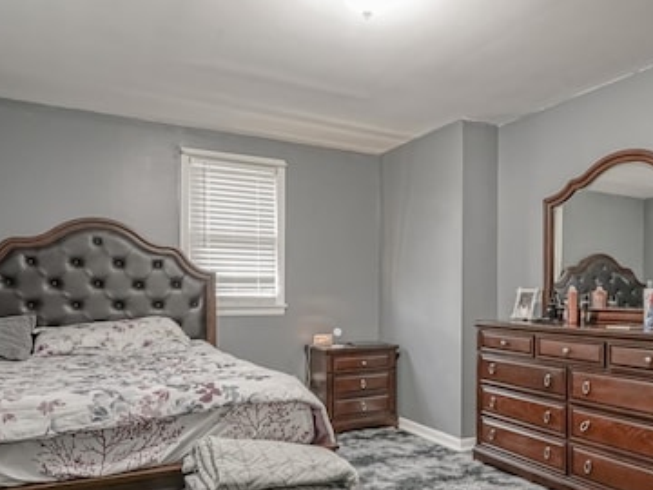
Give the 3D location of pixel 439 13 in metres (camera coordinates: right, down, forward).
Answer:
(0.50, -1.00, 2.53)

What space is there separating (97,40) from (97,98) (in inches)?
37.7

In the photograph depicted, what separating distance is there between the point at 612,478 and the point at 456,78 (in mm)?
2270

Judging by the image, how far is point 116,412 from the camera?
6.47 ft

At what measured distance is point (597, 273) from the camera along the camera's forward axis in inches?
125

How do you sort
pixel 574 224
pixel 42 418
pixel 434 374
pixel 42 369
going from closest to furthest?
pixel 42 418 < pixel 42 369 < pixel 574 224 < pixel 434 374

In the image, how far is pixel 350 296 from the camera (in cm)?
478

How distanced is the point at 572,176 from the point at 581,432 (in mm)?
1571

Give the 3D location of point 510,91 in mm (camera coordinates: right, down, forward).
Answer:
(1120, -918, 3427)

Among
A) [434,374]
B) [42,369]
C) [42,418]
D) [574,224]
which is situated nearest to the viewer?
[42,418]

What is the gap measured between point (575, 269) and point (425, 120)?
4.92 feet

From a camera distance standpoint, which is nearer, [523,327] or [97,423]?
[97,423]

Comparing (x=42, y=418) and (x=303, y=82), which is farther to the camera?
(x=303, y=82)

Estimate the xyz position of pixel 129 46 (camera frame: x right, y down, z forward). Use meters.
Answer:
(-0.96, -0.97, 3.05)

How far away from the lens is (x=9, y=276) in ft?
12.5

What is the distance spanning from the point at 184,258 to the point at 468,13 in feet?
8.55

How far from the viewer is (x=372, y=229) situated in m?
4.91

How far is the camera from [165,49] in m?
3.07

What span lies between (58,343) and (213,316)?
1.05 meters

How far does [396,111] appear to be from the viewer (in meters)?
3.88

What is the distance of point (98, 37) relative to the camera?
2969 millimetres

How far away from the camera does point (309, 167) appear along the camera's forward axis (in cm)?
474
